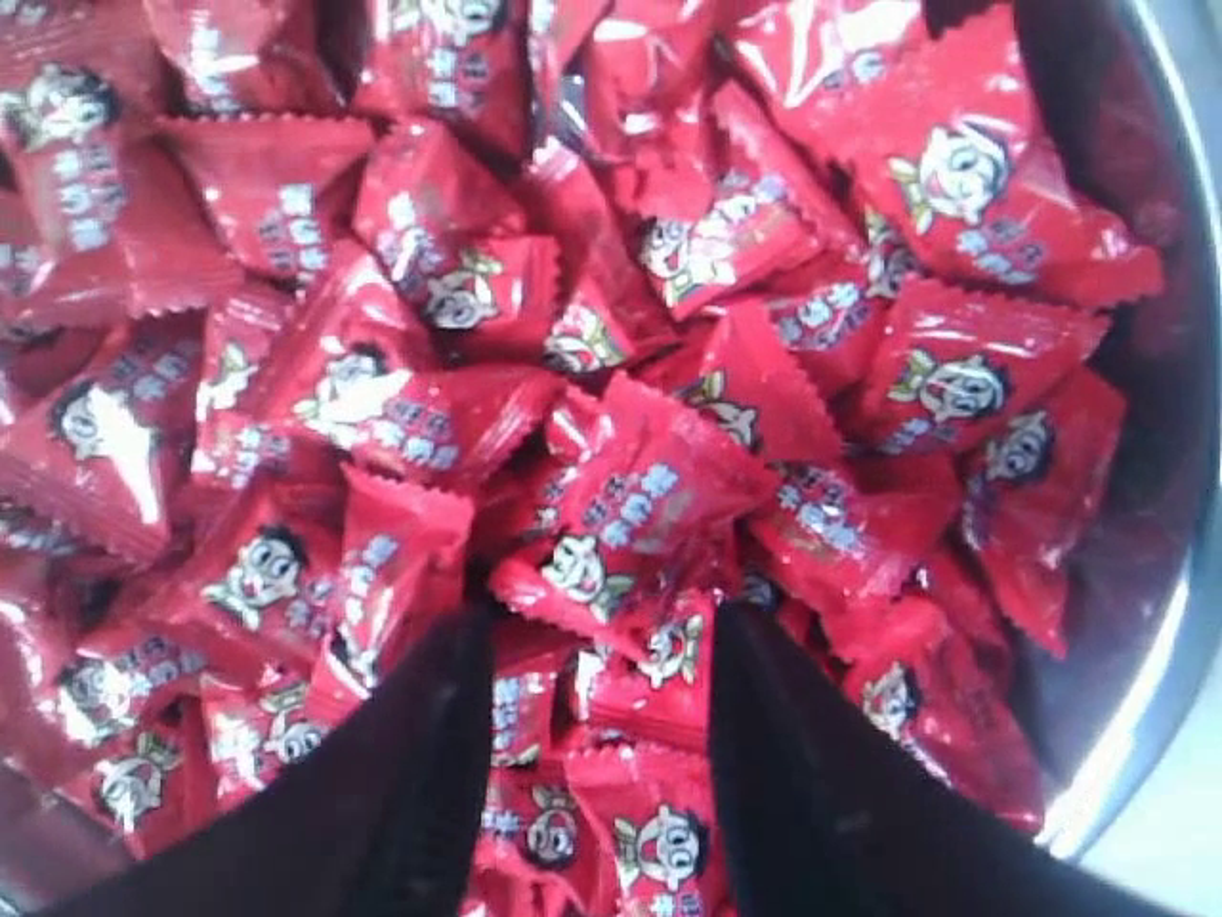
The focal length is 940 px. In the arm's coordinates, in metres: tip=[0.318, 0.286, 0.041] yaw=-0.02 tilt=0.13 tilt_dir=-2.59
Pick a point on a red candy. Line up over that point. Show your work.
Red candy: pixel (1037, 478)
Going straight down, the gripper lands at: (618, 577)
Gap right in the image ≈ 0.060 m
Gap up in the image ≈ 0.016 m
Image right, in the arm's axes = (cos(yaw), sin(yaw)) = (cos(-0.02), sin(-0.02)) = (1.000, -0.020)
Image up, in the arm's axes = (-sin(yaw), cos(yaw)) = (0.020, 1.000)
Move = gap right · image right + gap up · image up = 0.060 · (1.000, -0.020) + 0.016 · (0.020, 1.000) = (0.060, 0.015) m
Goal = tip + move = (0.318, 0.286) + (0.060, 0.015) = (0.378, 0.301) m
Length of the move = √(0.060² + 0.015²) = 0.062 m
Already lined up (within 0.02 m)? 0.062 ≥ 0.02, so no
